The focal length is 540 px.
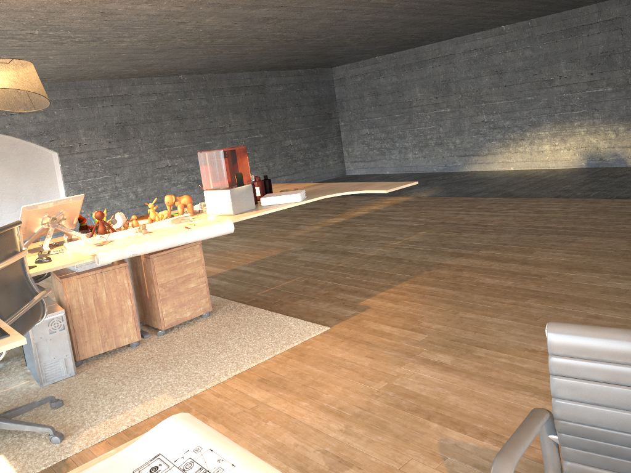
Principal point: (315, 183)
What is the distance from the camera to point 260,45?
7995 mm

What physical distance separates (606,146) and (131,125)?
26.4 feet

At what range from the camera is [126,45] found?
259 inches

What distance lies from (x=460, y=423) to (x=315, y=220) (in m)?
5.12

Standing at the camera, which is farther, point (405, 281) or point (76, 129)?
point (76, 129)

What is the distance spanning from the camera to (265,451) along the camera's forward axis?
2.21 meters

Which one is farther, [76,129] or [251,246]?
[76,129]

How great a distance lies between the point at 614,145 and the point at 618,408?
8895 millimetres

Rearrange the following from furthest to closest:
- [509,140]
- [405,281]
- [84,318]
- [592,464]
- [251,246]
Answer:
1. [509,140]
2. [251,246]
3. [405,281]
4. [84,318]
5. [592,464]

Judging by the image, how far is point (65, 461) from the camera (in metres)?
2.33

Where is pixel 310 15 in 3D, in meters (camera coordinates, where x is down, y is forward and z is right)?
(-1.95, 6.31, -0.06)

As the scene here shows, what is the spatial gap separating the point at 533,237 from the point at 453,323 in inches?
80.3

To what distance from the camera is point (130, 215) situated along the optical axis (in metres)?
9.67

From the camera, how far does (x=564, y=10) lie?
8812 millimetres

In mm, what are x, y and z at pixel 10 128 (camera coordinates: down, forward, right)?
(-855, 8412, -4713)

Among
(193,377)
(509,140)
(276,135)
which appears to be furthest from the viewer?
(276,135)

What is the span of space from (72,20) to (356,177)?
8.16m

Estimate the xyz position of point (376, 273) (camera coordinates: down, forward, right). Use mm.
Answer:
(737, 4447, 496)

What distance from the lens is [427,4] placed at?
6.64m

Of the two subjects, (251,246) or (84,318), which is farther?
(251,246)

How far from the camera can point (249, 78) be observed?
11.4 meters

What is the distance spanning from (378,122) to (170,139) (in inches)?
183

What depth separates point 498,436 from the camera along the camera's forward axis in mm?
2087
